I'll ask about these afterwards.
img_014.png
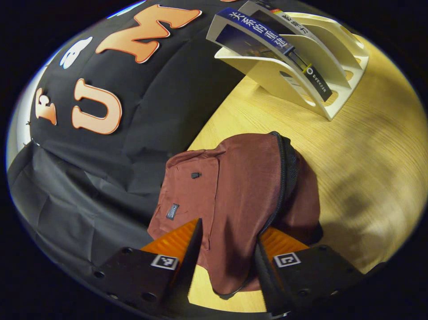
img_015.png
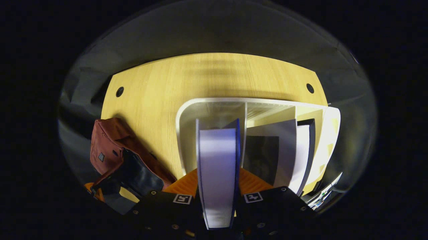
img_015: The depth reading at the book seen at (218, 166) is 0.097 m.
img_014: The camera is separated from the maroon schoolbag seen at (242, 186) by 0.150 m.
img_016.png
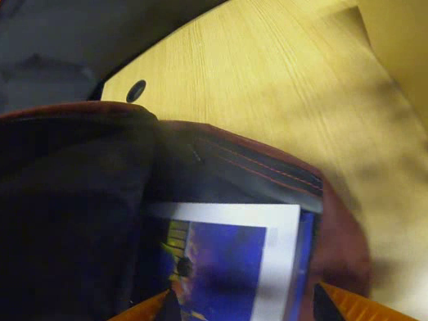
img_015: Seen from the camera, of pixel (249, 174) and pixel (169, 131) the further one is pixel (169, 131).
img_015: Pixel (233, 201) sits 0.085 m from the camera.
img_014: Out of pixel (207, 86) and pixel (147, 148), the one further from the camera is pixel (147, 148).
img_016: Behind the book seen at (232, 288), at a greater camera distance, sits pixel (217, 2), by 0.238 m.
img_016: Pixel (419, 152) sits 0.174 m from the camera.
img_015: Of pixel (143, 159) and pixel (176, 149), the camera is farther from pixel (176, 149).
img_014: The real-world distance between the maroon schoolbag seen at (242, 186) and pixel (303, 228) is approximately 0.097 m.
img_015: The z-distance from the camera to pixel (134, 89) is 0.310 m.
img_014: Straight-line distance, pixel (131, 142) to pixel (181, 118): 0.287 m.
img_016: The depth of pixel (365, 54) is 0.233 m.
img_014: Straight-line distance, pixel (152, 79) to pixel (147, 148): 0.391 m.
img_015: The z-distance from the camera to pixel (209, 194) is 0.087 m.
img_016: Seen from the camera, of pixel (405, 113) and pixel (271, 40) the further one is pixel (271, 40).
